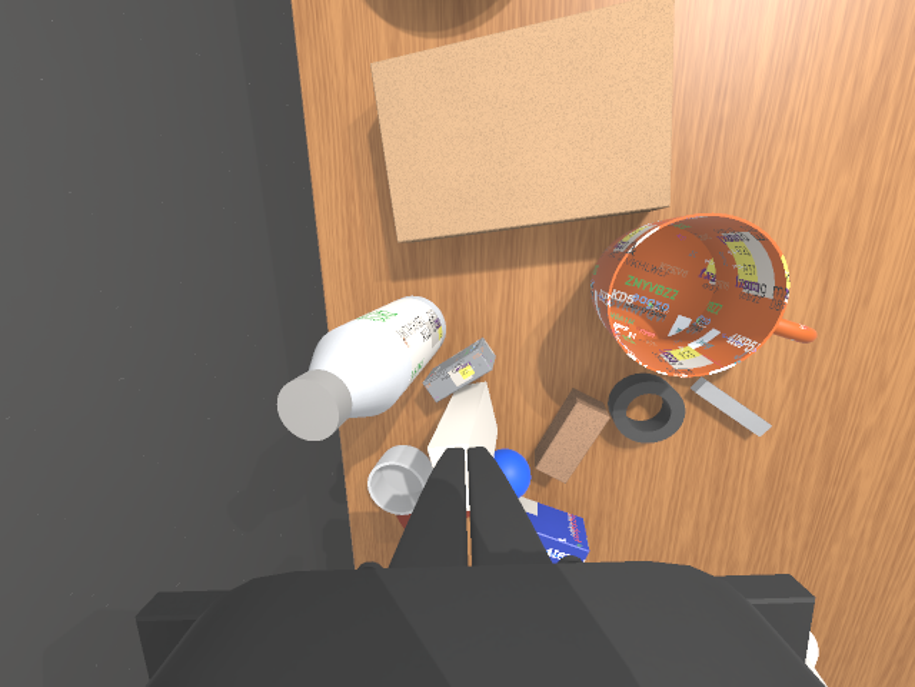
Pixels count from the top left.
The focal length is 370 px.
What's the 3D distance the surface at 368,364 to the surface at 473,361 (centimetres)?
11
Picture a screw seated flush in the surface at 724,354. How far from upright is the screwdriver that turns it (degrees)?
89
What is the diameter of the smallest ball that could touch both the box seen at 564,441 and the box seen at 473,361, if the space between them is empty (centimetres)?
7
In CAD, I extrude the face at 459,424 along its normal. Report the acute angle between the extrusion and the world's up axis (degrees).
90
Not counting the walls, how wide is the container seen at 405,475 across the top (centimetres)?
5
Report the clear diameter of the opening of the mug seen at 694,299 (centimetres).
9
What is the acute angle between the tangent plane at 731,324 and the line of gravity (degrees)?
2
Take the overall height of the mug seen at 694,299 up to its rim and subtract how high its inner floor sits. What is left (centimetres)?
7
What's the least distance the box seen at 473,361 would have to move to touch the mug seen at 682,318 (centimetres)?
9
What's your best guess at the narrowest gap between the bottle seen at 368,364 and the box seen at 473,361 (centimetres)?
1
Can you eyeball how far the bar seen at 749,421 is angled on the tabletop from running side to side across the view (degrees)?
33
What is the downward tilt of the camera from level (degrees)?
71
